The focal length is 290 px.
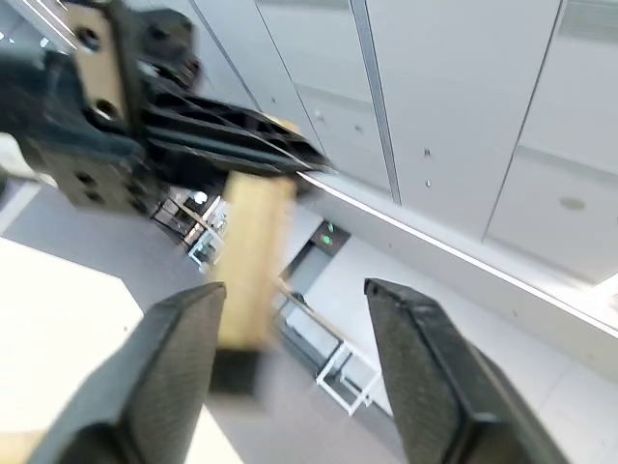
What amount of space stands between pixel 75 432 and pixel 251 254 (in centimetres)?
9.1

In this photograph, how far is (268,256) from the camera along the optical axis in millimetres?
135

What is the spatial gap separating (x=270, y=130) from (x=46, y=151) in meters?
0.105

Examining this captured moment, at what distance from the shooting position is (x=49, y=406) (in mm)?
353

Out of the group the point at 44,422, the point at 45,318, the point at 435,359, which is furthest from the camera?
the point at 45,318

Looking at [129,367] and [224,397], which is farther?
[224,397]

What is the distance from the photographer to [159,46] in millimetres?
163

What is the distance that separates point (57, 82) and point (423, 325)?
7.08 inches

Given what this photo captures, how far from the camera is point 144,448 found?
0.058 meters

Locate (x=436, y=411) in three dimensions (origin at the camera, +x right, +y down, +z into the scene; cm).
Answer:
(2.7, 3.3, 6.1)

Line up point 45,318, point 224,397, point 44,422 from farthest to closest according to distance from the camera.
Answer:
point 45,318, point 44,422, point 224,397

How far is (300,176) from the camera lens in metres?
0.149

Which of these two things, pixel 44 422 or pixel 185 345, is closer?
pixel 185 345

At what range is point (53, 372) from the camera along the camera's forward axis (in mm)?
401

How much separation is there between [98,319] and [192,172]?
1.914ft

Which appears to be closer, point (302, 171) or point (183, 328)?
point (183, 328)

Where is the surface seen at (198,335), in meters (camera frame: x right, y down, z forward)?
(-0.030, 0.024, 0.081)

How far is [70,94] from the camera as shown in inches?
5.22

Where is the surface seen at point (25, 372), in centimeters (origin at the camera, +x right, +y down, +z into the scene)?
(-36.4, 15.7, 37.3)

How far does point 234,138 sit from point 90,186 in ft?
0.246

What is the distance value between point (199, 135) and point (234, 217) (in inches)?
1.85

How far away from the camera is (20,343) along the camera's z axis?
0.411 meters

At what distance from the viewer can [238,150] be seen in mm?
144
